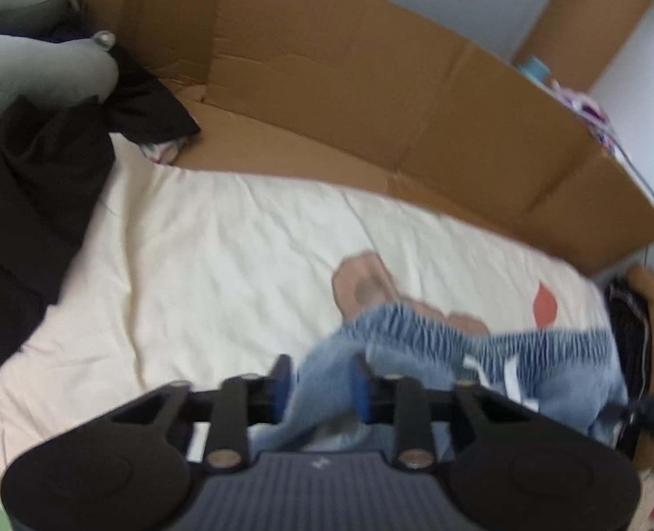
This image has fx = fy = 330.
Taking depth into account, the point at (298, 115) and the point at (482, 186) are 11 inches apart.
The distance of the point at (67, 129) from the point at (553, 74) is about 33 inches.
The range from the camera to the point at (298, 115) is 15 inches.
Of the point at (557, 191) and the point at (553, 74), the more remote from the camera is the point at (553, 74).
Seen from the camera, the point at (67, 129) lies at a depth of 7 inches.
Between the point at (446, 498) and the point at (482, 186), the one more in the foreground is the point at (446, 498).
